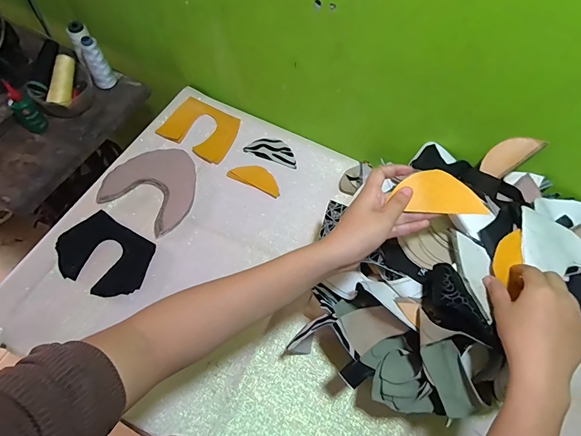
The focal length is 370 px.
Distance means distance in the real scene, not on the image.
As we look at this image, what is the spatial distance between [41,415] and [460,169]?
0.568 m

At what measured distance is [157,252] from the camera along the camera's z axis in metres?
0.668

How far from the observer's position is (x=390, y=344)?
48.8cm

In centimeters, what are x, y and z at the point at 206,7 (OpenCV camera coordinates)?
(-14.8, -36.8, 65.3)

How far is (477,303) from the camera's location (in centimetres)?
39.4

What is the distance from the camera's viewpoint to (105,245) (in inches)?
26.30

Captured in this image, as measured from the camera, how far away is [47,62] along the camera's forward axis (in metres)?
0.778

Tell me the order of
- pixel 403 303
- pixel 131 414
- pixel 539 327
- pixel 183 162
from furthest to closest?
pixel 183 162 > pixel 131 414 > pixel 403 303 > pixel 539 327

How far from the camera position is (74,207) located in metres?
0.688

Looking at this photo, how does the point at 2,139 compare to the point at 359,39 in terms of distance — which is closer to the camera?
the point at 359,39

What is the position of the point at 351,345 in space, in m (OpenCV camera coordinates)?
(0.078, 0.163, 0.477)

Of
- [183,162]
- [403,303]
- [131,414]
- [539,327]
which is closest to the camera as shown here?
[539,327]

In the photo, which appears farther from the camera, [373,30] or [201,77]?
[201,77]

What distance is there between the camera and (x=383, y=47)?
1.856ft

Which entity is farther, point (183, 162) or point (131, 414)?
point (183, 162)

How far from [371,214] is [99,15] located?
790 mm

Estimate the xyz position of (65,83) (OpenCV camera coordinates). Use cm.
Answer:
(-46.8, -27.9, 77.3)

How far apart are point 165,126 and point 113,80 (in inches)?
7.96

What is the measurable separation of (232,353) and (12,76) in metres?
0.753

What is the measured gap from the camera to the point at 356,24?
1.823 feet

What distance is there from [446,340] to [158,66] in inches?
31.90

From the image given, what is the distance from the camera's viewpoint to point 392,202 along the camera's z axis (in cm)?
39.0

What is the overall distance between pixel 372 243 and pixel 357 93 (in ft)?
1.263
